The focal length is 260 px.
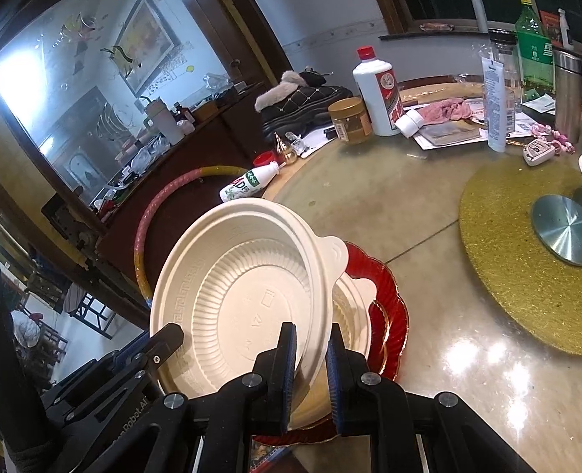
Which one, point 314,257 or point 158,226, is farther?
point 158,226

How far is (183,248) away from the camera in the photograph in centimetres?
18.7

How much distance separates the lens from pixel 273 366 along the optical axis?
8.9 cm

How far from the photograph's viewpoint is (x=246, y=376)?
80mm

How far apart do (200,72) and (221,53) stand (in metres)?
0.254

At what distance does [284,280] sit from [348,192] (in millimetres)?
297

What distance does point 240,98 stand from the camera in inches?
51.00

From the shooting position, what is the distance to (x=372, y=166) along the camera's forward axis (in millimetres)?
455

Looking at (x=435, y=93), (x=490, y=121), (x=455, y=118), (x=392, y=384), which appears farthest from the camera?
(x=435, y=93)

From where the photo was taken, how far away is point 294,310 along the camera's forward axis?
16.1cm

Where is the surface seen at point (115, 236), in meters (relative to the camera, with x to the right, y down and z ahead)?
(-0.770, -0.023, 0.936)

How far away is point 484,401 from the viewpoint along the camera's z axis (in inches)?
5.91

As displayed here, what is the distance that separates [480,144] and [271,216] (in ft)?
1.422

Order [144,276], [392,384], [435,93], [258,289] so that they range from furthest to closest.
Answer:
[144,276]
[435,93]
[258,289]
[392,384]

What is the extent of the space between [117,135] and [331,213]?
1.247 m

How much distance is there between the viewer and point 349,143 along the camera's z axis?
485 millimetres

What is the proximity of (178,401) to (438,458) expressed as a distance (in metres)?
0.084

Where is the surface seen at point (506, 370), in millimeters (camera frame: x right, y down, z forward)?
(210, 125, 157)

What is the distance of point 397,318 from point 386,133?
1.321 ft

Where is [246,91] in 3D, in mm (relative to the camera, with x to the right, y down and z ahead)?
(-269, -859, 1328)

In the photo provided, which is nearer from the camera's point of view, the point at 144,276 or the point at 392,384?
the point at 392,384

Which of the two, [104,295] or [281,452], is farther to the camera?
[104,295]

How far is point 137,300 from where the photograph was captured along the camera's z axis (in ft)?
3.406
